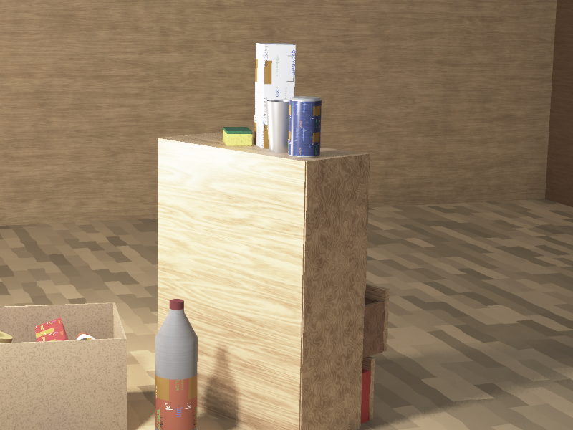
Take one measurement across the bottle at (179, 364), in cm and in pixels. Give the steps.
Physical span ≈ 8.6 cm
Edges: (155, 364), (197, 364)
Span in pixels = 197 − 155 = 42 px
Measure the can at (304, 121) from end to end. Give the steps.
Physical span ≈ 12.5 cm
Edges: (304, 158), (305, 96)
Span in pixels = √((305 − 304)² + (158 − 96)²) = 62 px
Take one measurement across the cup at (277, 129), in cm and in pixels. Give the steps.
Physical span ≈ 11.1 cm
Edges: (277, 99), (277, 152)
Span in pixels = 152 − 99 = 53 px
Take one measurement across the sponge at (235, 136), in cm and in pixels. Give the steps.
Physical span ≈ 6.2 cm
Edges: (223, 136), (251, 136)
Span in pixels = 251 − 223 = 28 px
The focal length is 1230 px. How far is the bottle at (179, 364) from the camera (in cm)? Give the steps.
Depth = focal length × physical span ÷ span in pixels = 1230 × 8.6 ÷ 42 = 251.9 cm
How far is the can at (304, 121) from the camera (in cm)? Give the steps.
Depth = focal length × physical span ÷ span in pixels = 1230 × 12.5 ÷ 62 = 248.0 cm
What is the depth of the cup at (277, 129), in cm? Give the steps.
Depth = focal length × physical span ÷ span in pixels = 1230 × 11.1 ÷ 53 = 257.6 cm
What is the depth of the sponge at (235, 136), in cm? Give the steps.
Depth = focal length × physical span ÷ span in pixels = 1230 × 6.2 ÷ 28 = 272.4 cm
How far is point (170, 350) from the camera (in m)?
2.528
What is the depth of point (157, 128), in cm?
502.4
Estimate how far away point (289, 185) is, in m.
2.518
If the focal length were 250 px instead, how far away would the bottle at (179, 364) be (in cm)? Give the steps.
Depth = focal length × physical span ÷ span in pixels = 250 × 8.6 ÷ 42 = 51.2 cm
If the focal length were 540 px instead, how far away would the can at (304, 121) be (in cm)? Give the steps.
Depth = focal length × physical span ÷ span in pixels = 540 × 12.5 ÷ 62 = 108.9 cm
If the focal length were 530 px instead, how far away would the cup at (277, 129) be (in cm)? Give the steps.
Depth = focal length × physical span ÷ span in pixels = 530 × 11.1 ÷ 53 = 111.0 cm
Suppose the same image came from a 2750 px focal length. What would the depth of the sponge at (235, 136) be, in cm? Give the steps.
Depth = focal length × physical span ÷ span in pixels = 2750 × 6.2 ÷ 28 = 608.9 cm
